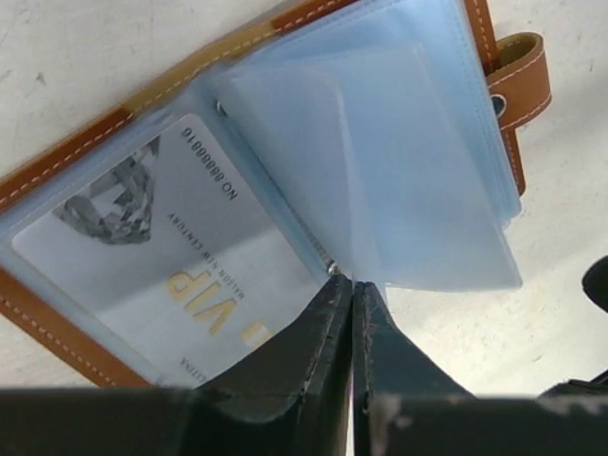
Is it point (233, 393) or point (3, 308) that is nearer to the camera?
point (233, 393)

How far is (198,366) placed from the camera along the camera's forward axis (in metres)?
0.181

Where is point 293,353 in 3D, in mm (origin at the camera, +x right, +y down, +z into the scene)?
(-1, 21, 92)

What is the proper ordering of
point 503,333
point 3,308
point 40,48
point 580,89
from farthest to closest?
point 503,333
point 580,89
point 3,308
point 40,48

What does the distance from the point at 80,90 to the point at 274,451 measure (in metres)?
0.121

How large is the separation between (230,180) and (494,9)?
106 mm

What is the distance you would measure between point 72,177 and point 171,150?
0.024 meters

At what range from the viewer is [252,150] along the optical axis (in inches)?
6.20

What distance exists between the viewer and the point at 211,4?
0.475ft

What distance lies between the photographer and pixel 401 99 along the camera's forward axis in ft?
0.453

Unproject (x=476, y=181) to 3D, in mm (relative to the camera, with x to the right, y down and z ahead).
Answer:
(50, -13, 155)

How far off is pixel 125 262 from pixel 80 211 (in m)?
0.019

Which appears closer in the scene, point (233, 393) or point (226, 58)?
point (233, 393)

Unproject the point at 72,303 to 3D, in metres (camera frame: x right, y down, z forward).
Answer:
(-0.060, 0.020, 0.154)

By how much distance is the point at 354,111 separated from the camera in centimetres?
13.8

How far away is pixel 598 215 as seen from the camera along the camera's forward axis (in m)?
0.262

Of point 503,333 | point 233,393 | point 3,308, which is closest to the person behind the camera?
point 233,393

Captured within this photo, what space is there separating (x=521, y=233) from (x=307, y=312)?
16.0 centimetres

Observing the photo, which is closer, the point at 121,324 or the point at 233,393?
the point at 233,393

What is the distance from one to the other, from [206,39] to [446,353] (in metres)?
0.182

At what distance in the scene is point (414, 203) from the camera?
0.507ft

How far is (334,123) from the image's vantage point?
13.9 cm

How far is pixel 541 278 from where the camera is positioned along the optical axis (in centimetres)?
26.5
